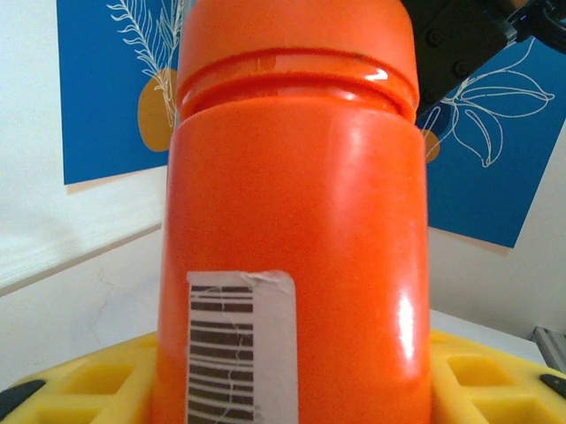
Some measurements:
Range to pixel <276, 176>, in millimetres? Roughly 50 millimetres from the viewpoint.
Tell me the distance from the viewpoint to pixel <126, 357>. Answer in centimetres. Pixel <126, 357> sits about 7.0 centimetres away.
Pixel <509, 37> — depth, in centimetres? Its depth is about 11.8 centimetres.
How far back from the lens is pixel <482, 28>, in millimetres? 117 millimetres.
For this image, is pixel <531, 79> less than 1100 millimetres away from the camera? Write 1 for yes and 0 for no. 1
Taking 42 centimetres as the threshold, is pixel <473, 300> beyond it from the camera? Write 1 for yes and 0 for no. 1
